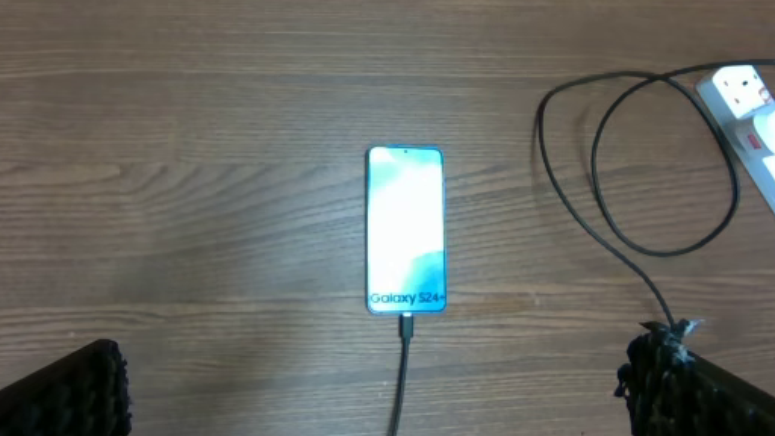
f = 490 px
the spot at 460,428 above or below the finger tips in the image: below
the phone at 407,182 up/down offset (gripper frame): 5.1 in down
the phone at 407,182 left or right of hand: right
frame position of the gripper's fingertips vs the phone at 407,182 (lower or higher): lower
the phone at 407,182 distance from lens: 18.8 in
